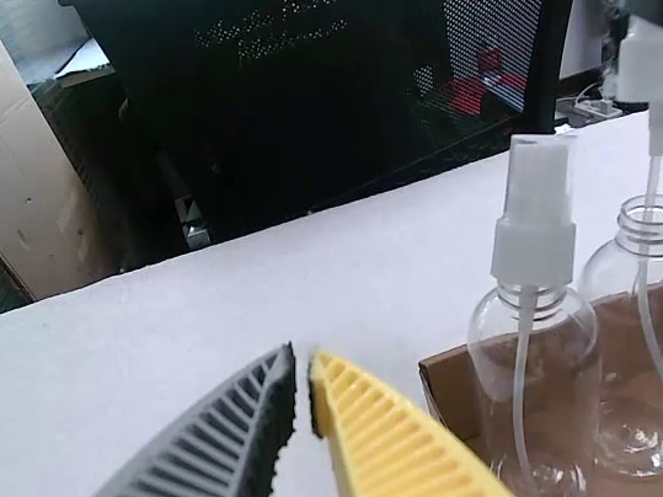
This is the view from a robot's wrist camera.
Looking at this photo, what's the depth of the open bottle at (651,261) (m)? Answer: roughly 0.181 m
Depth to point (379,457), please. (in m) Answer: roughly 0.099 m
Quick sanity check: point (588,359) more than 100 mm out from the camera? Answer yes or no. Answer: yes
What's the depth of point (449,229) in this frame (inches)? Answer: roughly 16.0 in
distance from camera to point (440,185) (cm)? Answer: roughly 45.8 cm
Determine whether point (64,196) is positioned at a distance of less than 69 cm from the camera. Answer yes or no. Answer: no
